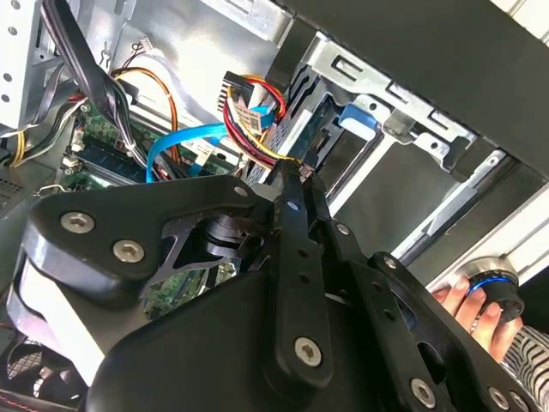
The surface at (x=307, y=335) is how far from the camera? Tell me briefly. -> The camera is 6.6 centimetres from the surface at (x=307, y=335).
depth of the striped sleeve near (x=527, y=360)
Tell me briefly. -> Its depth is about 62.7 centimetres.
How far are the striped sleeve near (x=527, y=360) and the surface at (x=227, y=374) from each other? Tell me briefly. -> 79.0 centimetres or so.
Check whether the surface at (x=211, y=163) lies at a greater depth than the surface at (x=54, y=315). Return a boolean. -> true
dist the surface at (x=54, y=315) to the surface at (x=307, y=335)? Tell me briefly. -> I'd say 5.0 centimetres.
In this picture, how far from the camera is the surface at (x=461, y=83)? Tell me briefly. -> Roughly 12.7 centimetres.
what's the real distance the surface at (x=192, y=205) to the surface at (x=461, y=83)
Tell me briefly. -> Approximately 10.9 centimetres.
